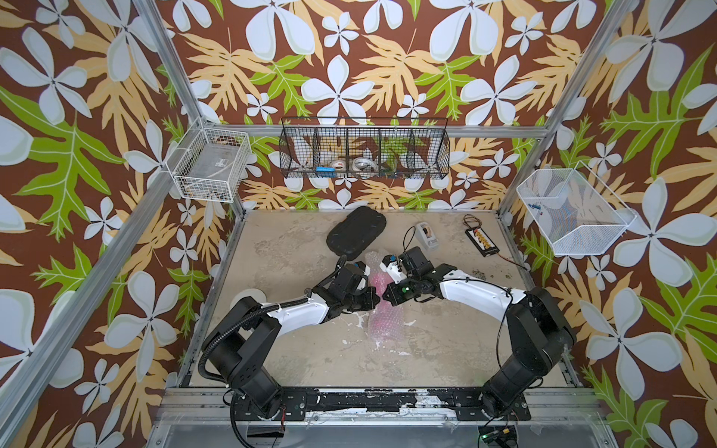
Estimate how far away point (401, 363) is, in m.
0.83
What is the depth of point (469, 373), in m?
0.82
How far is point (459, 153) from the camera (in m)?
1.05
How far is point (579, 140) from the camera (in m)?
0.84
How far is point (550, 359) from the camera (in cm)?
45.8
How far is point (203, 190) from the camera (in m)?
0.80
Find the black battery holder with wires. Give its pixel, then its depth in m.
(472, 224), 1.152 m
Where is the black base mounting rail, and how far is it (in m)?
(465, 406), 0.754 m
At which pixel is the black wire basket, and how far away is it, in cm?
(316, 147), 98.3 cm
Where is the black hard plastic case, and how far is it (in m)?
(350, 235), 1.104 m
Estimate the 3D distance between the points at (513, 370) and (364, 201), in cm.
86.5
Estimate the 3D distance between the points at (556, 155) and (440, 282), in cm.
69.1
